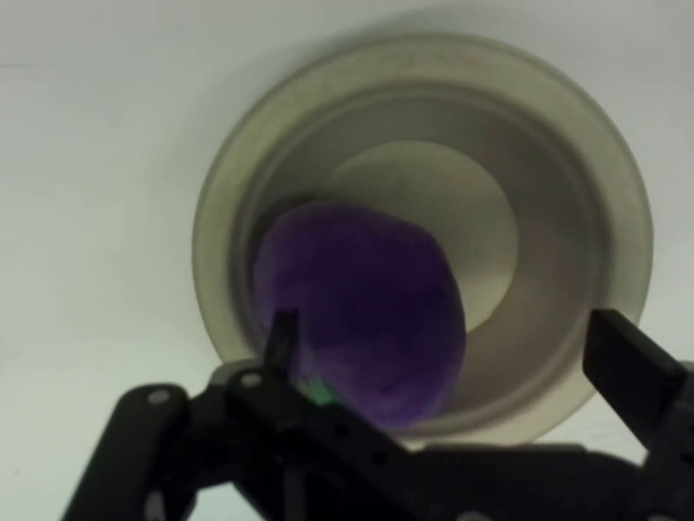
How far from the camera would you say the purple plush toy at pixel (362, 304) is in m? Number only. 0.167
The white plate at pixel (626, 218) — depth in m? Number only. 0.188
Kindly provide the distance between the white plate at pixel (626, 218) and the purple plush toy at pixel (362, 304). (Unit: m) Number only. 0.100
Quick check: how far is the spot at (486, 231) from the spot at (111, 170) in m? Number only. 0.155
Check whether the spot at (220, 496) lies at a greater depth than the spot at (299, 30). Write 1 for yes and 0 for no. 1
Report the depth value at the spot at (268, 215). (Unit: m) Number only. 0.204
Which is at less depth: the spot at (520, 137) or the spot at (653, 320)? spot at (520, 137)
